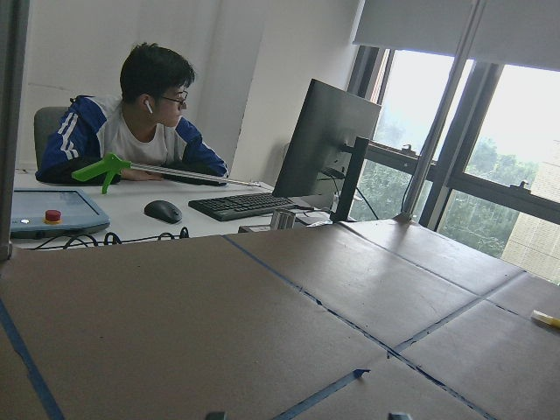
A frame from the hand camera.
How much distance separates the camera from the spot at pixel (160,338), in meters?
around 0.46 m
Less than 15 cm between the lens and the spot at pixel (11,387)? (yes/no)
no
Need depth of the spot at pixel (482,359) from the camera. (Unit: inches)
around 24 in
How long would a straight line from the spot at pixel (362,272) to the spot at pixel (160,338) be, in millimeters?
around 468 mm
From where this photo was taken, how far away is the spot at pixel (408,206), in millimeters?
around 1334 mm
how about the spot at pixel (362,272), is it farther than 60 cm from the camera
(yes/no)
yes
